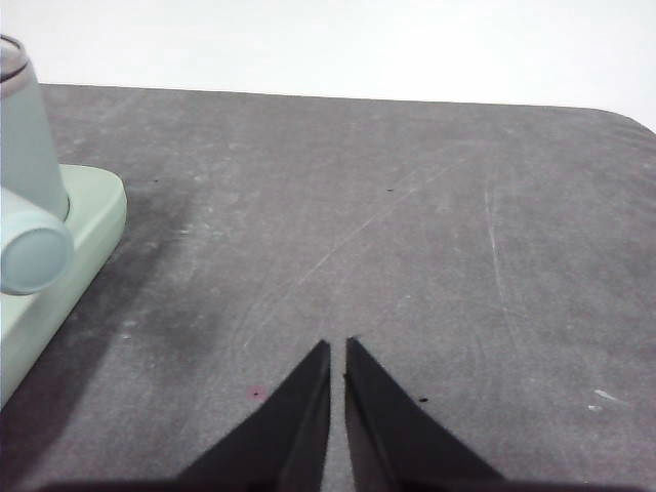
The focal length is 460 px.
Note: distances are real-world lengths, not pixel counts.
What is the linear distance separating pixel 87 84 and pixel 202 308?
536mm

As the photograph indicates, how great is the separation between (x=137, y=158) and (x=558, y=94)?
57.5cm

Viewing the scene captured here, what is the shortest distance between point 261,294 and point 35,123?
16.2cm

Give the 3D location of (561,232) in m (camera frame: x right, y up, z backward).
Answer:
(0.196, 0.011, -0.404)

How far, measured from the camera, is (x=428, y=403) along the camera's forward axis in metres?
0.250

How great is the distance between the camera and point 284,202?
1.383ft

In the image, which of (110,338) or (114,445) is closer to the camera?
(114,445)

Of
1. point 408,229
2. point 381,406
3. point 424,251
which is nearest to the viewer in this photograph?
point 381,406

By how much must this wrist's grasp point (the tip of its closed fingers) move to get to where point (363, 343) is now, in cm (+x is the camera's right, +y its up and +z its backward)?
(1.6, -3.1, -16.0)

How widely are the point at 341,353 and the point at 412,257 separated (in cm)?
11.5

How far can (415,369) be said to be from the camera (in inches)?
10.58

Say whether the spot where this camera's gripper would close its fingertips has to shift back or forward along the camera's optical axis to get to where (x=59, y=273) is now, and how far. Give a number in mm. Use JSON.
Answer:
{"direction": "forward", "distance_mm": 47}

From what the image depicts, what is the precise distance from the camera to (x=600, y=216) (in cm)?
43.1

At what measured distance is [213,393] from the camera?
0.249 meters

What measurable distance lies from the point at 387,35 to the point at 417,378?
523 millimetres

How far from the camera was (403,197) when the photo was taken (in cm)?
44.1

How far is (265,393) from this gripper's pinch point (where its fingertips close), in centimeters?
14.2

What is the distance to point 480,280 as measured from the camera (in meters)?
0.342

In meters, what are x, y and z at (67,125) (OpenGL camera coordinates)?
(-0.314, 0.139, -0.542)

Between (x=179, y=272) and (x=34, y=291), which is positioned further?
(x=179, y=272)

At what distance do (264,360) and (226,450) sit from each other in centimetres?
20.0

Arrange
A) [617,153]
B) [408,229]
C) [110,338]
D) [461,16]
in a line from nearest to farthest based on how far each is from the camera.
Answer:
[110,338], [408,229], [617,153], [461,16]

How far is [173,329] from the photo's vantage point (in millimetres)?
285

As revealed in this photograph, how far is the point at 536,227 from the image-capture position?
40.8 centimetres

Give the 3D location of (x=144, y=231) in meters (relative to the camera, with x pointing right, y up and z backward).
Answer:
(-0.154, 0.011, -0.371)

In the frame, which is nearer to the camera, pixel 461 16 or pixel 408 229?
pixel 408 229

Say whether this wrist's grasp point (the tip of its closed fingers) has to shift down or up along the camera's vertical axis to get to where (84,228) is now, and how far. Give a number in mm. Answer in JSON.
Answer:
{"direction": "up", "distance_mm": 39}
